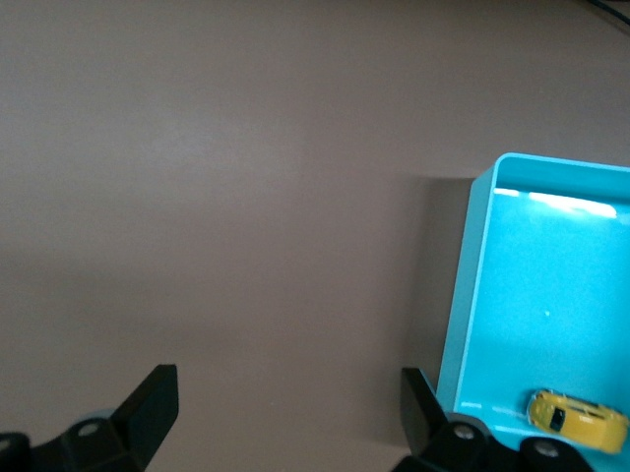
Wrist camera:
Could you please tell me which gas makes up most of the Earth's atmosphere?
Nitrogen
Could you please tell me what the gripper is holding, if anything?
The gripper's jaws are open and don't appear to be holding anything.
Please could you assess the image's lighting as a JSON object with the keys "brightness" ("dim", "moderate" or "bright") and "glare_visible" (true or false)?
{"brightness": "moderate", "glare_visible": true}
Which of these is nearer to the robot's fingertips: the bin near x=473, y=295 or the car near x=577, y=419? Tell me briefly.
That's the bin.
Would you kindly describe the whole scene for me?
A robot's wrist camera looks down on a plain, greyish-brown surface, with two black gripper fingers reaching in from the bottom edge. On the right is a bright blue plastic container, partly out of frame, with a small yellow toy car inside it. A bit of dark cable shows in the top right corner.
